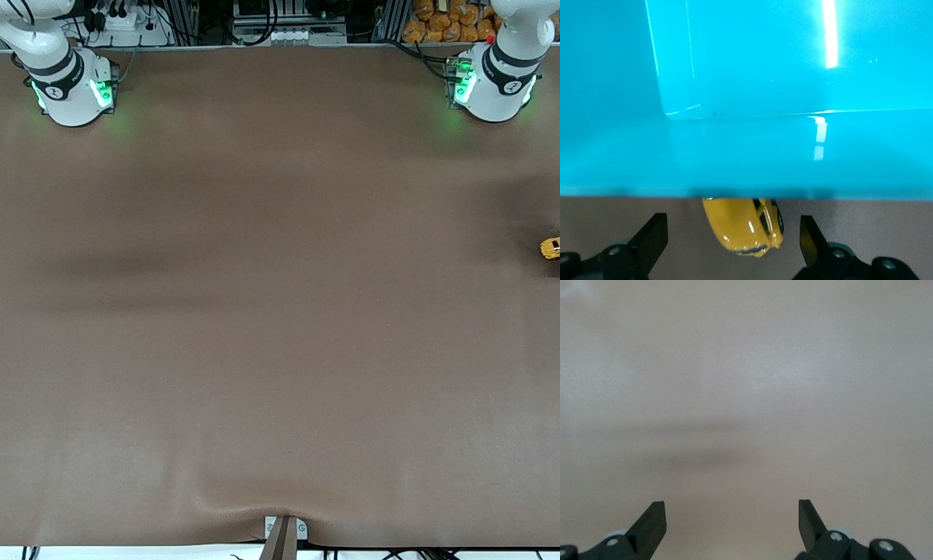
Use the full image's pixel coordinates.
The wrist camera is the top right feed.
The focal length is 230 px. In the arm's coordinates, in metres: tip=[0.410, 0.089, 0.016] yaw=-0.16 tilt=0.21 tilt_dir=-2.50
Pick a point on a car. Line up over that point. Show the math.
Car: at (745, 226)
Going straight down, the gripper lands at: (734, 228)
Gap right in the image ≈ 0.009 m
Gap up in the image ≈ 0.006 m
Image right, in the arm's axes = (cos(yaw), sin(yaw)) = (cos(-0.16), sin(-0.16)) = (0.987, -0.159)
Image up, in the arm's axes = (-sin(yaw), cos(yaw)) = (0.159, 0.987)
Move = gap right × image right + gap up × image up = 0.009 × (0.987, -0.159) + 0.006 × (0.159, 0.987) = (0.010, 0.004) m
Goal = tip + move = (0.410, 0.089) + (0.010, 0.004) = (0.420, 0.093) m
Length of the move = √(0.010² + 0.004²) = 0.011 m
Lined up already (within 0.02 m)? 0.011 < 0.02, so yes
